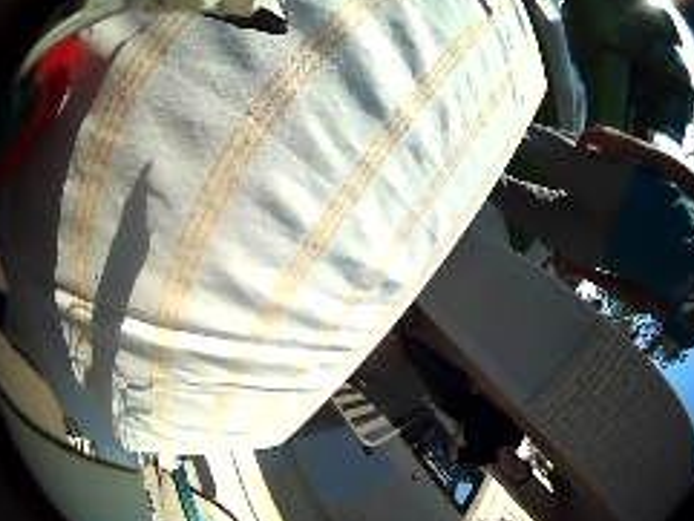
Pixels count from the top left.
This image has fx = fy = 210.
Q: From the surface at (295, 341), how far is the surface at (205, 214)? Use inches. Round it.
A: Approximately 5 in
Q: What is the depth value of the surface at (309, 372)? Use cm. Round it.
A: Approximately 22 cm
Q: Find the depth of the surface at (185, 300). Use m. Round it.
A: Approximately 0.11 m
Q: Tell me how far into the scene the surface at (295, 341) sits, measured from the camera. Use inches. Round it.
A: Approximately 7 in
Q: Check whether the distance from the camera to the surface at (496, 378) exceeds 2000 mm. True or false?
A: False
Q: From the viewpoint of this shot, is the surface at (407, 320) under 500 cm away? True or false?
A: True
